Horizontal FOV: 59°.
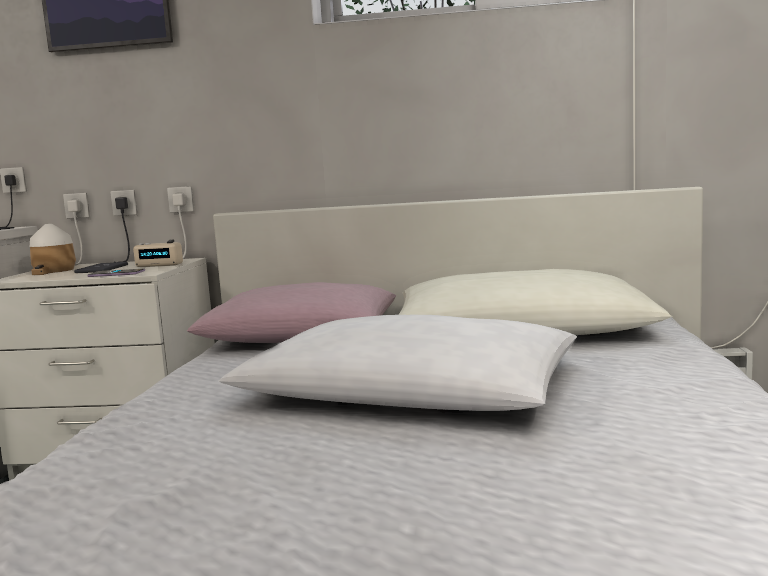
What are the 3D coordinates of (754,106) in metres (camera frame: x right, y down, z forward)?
(1.140, -0.558, 2.083)

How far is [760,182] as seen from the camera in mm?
2118

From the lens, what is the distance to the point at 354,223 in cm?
212.2

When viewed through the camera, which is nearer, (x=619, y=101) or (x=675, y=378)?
(x=675, y=378)

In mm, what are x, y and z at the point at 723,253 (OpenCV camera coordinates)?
(1085, -110, 2164)

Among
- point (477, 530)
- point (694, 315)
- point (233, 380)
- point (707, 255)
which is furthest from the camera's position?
point (707, 255)

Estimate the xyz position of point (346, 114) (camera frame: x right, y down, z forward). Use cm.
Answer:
(-12.2, -56.3, 219.5)

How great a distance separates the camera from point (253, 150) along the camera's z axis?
224.2 cm

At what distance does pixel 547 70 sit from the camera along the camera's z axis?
211.8 cm

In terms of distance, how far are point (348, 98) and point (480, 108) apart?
42.5cm

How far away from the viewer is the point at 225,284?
2215mm

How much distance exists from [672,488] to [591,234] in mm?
1228

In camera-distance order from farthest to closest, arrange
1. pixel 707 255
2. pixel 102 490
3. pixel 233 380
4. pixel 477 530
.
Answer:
pixel 707 255
pixel 233 380
pixel 102 490
pixel 477 530

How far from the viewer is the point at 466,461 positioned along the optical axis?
102.7cm

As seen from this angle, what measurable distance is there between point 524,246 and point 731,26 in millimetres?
913

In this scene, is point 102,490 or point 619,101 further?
point 619,101

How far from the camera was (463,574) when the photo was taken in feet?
2.401

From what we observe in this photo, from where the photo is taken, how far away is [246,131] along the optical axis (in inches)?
87.92

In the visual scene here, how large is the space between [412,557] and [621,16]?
1866 millimetres

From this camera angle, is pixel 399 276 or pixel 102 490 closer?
pixel 102 490

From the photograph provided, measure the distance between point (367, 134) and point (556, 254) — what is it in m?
0.716

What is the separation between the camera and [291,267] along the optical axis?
2175mm

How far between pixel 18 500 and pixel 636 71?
1980mm
